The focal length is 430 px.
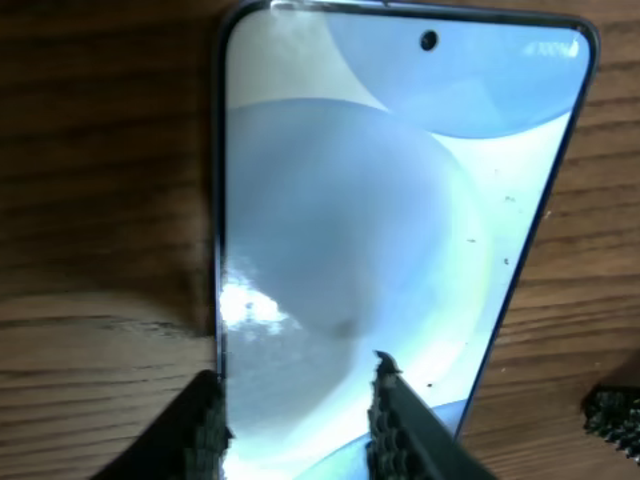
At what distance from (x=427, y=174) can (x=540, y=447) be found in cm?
14.2

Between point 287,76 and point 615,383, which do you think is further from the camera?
point 615,383

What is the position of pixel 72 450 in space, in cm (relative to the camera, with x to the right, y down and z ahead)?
(-6.5, 5.5, 10.7)

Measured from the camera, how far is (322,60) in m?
0.08

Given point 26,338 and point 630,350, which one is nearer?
point 26,338

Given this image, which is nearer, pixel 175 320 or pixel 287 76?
pixel 287 76

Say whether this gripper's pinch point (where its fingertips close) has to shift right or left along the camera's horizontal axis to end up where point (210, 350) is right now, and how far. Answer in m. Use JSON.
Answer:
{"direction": "left", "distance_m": 0.018}

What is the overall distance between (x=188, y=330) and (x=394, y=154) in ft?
0.20

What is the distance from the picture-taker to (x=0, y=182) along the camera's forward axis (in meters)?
0.07

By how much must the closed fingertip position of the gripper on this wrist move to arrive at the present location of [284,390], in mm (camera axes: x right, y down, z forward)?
(0, 5, 17)

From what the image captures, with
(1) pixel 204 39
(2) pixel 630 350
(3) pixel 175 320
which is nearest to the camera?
(1) pixel 204 39

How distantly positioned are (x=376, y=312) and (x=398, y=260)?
1.5 cm

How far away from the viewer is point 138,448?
5.9 centimetres

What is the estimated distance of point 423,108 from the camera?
0.09 meters

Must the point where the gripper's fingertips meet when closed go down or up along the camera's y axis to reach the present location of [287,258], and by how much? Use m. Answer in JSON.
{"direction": "up", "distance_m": 0.030}

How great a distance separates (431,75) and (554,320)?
95 millimetres

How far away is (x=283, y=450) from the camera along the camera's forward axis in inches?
4.80

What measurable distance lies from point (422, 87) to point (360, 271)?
4.1 centimetres

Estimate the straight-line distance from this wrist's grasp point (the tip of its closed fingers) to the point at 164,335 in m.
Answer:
0.03

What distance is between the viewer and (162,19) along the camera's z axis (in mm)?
70

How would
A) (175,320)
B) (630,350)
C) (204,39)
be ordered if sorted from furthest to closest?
(630,350) → (175,320) → (204,39)

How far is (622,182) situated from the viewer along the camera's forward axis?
0.12 m

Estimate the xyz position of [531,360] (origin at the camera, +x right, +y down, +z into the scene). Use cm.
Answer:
(6.9, 4.0, 14.7)

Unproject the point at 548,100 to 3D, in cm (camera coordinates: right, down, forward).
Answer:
(4.8, -2.9, 9.5)

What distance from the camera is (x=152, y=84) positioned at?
7.4 cm

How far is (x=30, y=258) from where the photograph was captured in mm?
81
